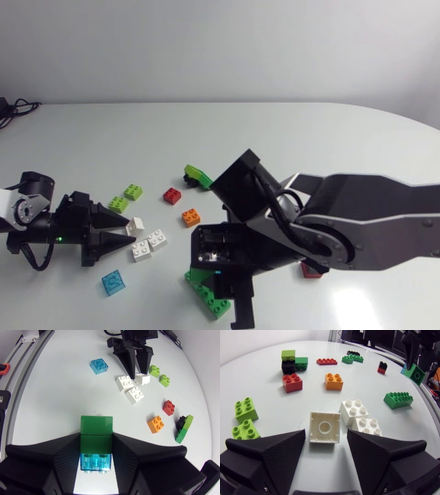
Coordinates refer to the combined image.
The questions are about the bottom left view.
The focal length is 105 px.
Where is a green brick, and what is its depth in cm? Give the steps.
Position in the image: (96, 431)
Edges: (80, 425), (112, 425)
Size in pixels = 112 - 80 = 32 px
Actual size ≈ 3.1 cm
Distance from the camera = focal length * actual size / size in pixels = 105 * 3.1 / 32 = 10.2 cm
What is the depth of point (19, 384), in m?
0.170
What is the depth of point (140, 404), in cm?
24.1
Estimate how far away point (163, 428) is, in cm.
23.5
